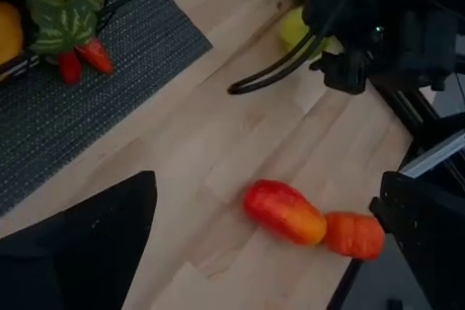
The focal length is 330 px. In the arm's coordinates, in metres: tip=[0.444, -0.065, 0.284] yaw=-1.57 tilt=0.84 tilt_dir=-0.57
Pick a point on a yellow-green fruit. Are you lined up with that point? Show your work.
Yellow-green fruit: at (295, 29)
Spot straight below the gripper: (111, 224)
Error right in the image: about 0.214 m
Error up in the image: about 0.284 m
Image right, in the arm's axes = (cos(yaw), sin(yaw)) = (cos(-1.57), sin(-1.57)) = (0.001, -1.000)
Image up, in the arm's axes = (-sin(yaw), cos(yaw)) = (1.000, 0.001)
Move = error right * image right + error up * image up = 0.214 * (0.001, -1.000) + 0.284 * (1.000, 0.001) = (0.284, -0.214) m
Goal = tip + move = (0.444, -0.065) + (0.284, -0.214) = (0.728, -0.279) m
Length of the move = sqrt(0.284^2 + (-0.214)^2) = 0.356 m
Lined up (within 0.02 m)? 0.356 >= 0.02, so no
